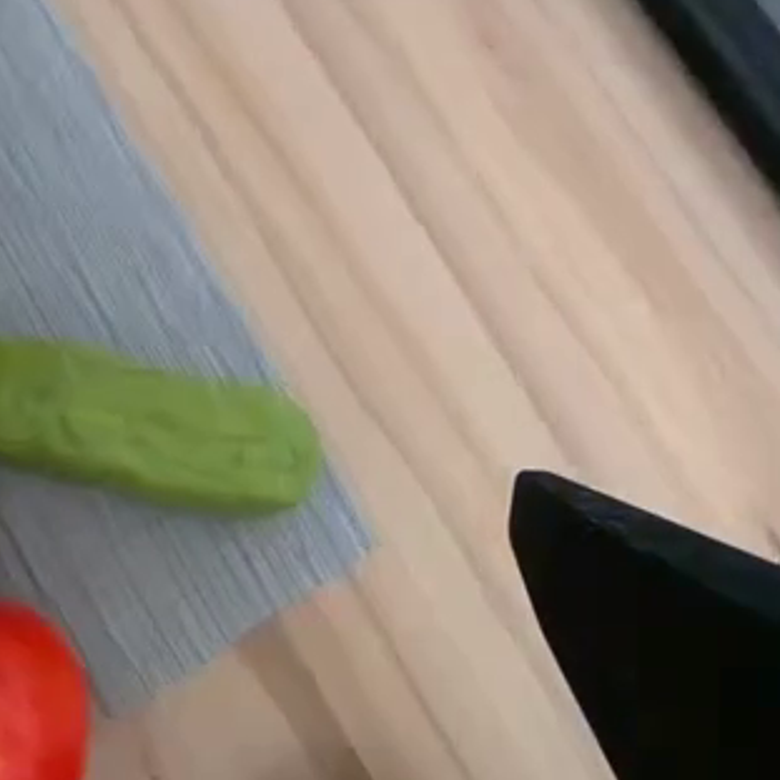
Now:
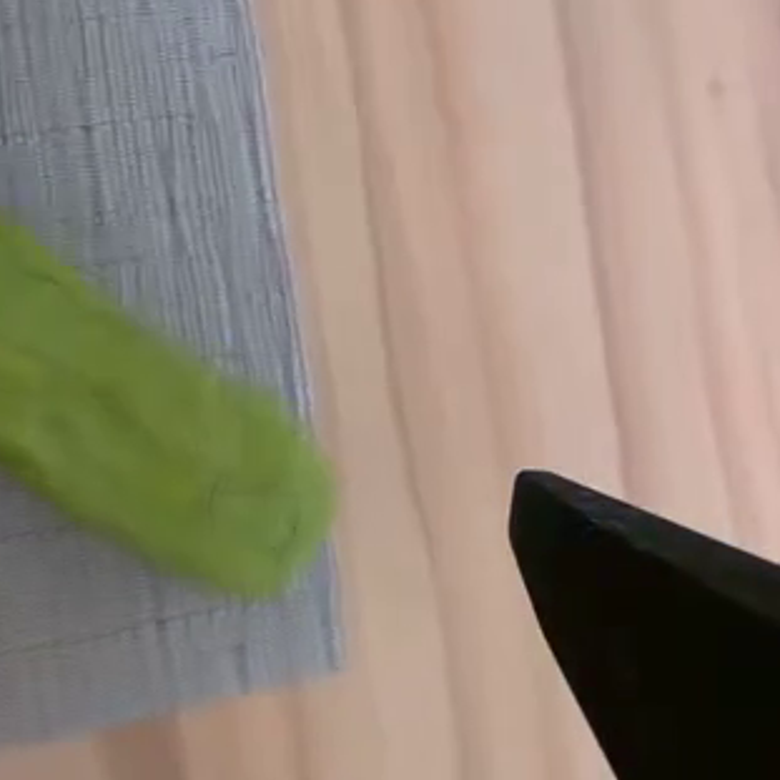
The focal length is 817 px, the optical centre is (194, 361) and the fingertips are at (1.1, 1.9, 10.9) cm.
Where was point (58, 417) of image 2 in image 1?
[136, 438]
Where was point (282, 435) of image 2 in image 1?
[266, 401]
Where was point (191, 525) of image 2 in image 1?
[236, 474]
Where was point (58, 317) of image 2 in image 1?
[117, 382]
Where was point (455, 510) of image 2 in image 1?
[401, 411]
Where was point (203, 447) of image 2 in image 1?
[224, 424]
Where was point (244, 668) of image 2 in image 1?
[310, 566]
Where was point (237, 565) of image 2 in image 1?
[273, 488]
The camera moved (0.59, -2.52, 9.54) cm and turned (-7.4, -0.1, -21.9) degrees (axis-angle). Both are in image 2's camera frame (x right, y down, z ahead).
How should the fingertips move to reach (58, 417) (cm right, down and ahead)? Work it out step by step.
In image 1: (136, 438)
Lens distortion: small
Corrected for the turn = (136, 438) rotated by (7.4, 0.1, 21.9) degrees = (133, 308)
Shift in y = 308 - 417 = -109 px
Pixels from centre = 308 - 361 = -53 px
Depth = (focal length * move down - pixels from centre * move ahead) / shift = (817 * (-2.52) - (-53) * 9.54) / (-109) = (-2058.84 - (-505.62)) / (-109) = -1553.22 / (-109) = 14.2 cm
Right of the camera = (x - centre x) * depth / focal length = (58 - 194) * 14.2 / 817 = -2.4 cm
Down from the camera = (y - centre y) * depth / focal length = (417 - 361) * 14.2 / 817 = 1.0 cm
Offset = (right, down, depth) - fingertips = (-2.4, 1.0, 14.2) - (1.1, 1.9, 10.9) = (-3.5, -0.9, 3.3) cm
Is that point where the fingertips would close? no
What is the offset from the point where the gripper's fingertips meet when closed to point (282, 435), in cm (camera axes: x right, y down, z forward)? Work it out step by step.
In image 1: (266, 401)
Lens distortion: small
Corrected for the turn = (266, 401) rotated by (7.4, 0.1, 21.9) degrees = (267, 322)
Shift in y = 322 - 435 = -113 px
Pixels from centre = 322 - 361 = -39 px
Depth = (focal length * move down - pixels from centre * move ahead) / shift = (817 * (-2.52) - (-39) * 9.54) / (-113) = (-2058.84 - (-372.06)) / (-113) = -1686.78 / (-113) = 14.9 cm
Right of the camera = (x - centre x) * depth / focal length = (282 - 194) * 14.9 / 817 = 1.6 cm
Down from the camera = (y - centre y) * depth / focal length = (435 - 361) * 14.9 / 817 = 1.3 cm
Offset = (right, down, depth) - fingertips = (1.6, 1.3, 14.9) - (1.1, 1.9, 10.9) = (0.5, -0.6, 4.0) cm
Is that point where the fingertips would close? no
